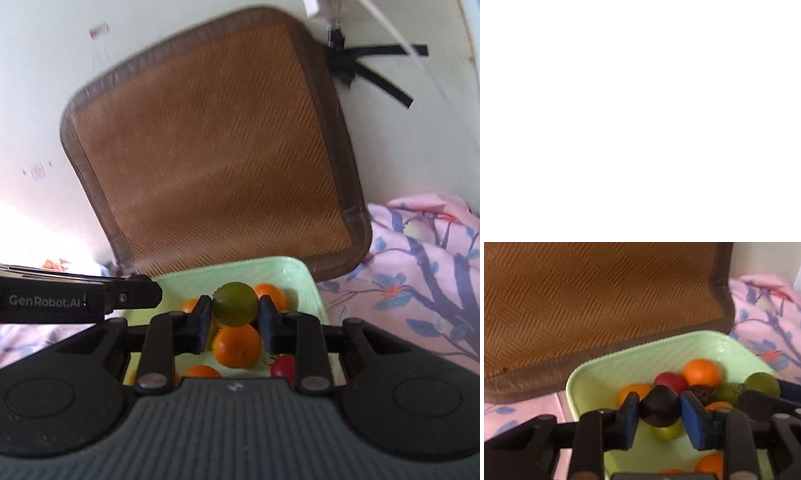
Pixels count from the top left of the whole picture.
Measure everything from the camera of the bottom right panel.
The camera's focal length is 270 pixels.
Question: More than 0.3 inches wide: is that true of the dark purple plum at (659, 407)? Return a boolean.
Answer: True

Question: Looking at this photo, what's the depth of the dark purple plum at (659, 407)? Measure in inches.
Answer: 5.6 inches.

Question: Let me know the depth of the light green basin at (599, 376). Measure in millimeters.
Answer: 220 millimeters.

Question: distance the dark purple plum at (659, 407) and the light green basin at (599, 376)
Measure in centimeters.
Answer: 9.5 centimeters.

